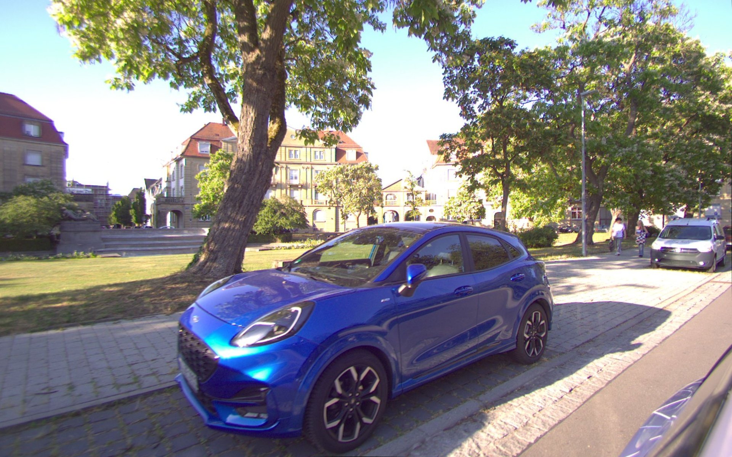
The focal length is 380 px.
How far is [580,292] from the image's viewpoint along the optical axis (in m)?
8.19

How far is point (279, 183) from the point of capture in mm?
77320

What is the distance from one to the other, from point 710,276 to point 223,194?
1375 centimetres

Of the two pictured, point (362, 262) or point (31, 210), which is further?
point (31, 210)

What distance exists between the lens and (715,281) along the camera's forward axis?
10242 millimetres

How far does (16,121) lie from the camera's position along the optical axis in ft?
185

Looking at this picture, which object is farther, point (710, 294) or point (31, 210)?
point (31, 210)

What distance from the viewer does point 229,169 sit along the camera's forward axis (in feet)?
27.5

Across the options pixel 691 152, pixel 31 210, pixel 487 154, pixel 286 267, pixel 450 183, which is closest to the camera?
pixel 286 267

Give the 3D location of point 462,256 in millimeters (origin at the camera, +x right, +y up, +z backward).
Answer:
(1003, -312, -3745)

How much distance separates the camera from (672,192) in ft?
80.3

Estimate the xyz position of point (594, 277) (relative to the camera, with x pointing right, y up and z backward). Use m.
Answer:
(6.17, -1.37, -10.02)

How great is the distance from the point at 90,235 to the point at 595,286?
4353 cm

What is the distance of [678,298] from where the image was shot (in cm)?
796

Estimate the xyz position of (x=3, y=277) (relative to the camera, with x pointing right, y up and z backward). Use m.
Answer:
(-15.67, -2.26, -16.58)

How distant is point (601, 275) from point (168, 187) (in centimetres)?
8272

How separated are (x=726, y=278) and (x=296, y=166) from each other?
7273 centimetres

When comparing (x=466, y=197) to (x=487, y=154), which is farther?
(x=466, y=197)

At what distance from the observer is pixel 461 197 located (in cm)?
5957

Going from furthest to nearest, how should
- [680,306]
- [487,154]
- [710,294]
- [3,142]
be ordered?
[3,142] > [487,154] > [710,294] > [680,306]

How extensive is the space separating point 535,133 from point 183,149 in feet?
226

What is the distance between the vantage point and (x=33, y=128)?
57.4 m

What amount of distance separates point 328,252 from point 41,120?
7571 cm
